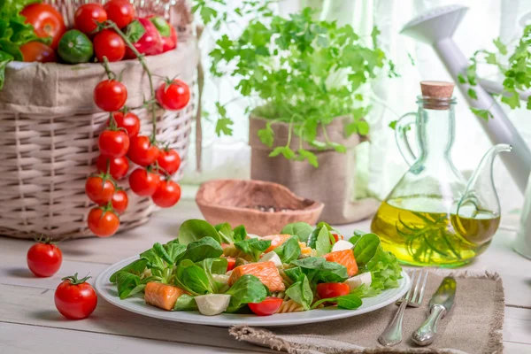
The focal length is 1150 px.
Depth check: which is nearer the camera, the white plate or the burlap plant pot cover at pixel 311,177?
(A) the white plate
(B) the burlap plant pot cover
(A) the white plate
Which of the salmon piece at pixel 260,273 and the point at 275,108 is at the greater distance from the camera?
(A) the point at 275,108
(B) the salmon piece at pixel 260,273
(A) the point at 275,108
What's the depth of the table knife in this frame?
(A) 25.5 cm
(B) 12.9 cm
(C) 50.6 cm
(D) 100.0 cm
(D) 100.0 cm
Depth of the metal fork from the viewer?
(A) 101.3 cm
(B) 67.2 cm
(A) 101.3 cm
Need depth of the point at 435,94 from the camera.
(A) 115.1 cm
(B) 57.0 cm
(C) 14.0 cm
(D) 28.3 cm
(A) 115.1 cm
Determine whether the wooden bowl is located at a distance greater than 190 cm from the camera.
(A) Yes
(B) No
(B) No
